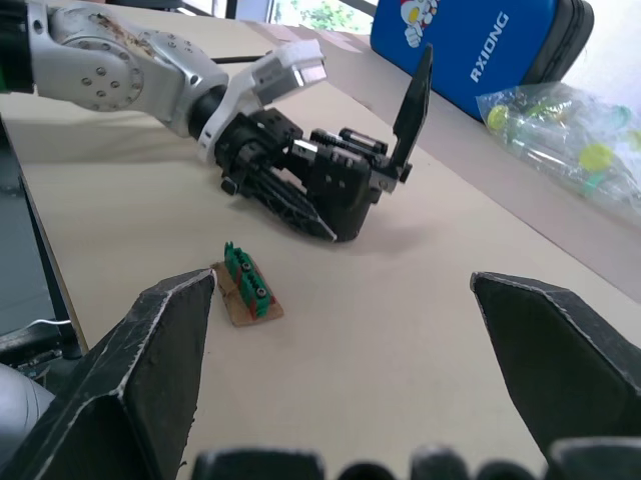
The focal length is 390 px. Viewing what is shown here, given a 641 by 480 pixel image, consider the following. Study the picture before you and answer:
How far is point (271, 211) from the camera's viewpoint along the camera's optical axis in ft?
0.954

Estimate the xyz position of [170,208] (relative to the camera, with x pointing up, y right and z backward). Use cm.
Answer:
(2.0, -10.5, -27.1)

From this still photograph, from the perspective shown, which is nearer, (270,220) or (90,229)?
(90,229)

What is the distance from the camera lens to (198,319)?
9.1cm

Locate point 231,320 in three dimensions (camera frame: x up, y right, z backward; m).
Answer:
(-0.045, -0.049, -0.215)

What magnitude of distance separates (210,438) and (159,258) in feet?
0.368

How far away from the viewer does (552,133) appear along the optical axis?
0.509m

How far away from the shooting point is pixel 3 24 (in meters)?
0.227

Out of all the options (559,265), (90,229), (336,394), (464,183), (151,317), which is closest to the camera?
(151,317)

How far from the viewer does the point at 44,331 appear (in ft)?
2.847

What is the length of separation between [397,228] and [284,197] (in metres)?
0.102

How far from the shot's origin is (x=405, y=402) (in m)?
0.204

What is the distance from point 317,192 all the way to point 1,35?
0.209m

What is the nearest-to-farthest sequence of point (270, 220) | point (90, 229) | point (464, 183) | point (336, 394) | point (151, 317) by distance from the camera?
point (151, 317) → point (336, 394) → point (90, 229) → point (270, 220) → point (464, 183)

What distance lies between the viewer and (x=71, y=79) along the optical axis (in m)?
0.249

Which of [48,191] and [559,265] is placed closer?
[48,191]

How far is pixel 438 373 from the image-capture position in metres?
0.223

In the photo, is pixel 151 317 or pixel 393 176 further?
pixel 393 176

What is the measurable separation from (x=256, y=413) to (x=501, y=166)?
0.442m

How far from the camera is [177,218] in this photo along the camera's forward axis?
0.869ft

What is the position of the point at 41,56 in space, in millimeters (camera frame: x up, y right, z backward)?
(111, -171, -236)

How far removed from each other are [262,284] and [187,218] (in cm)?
8.1

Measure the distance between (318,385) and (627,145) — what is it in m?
0.528
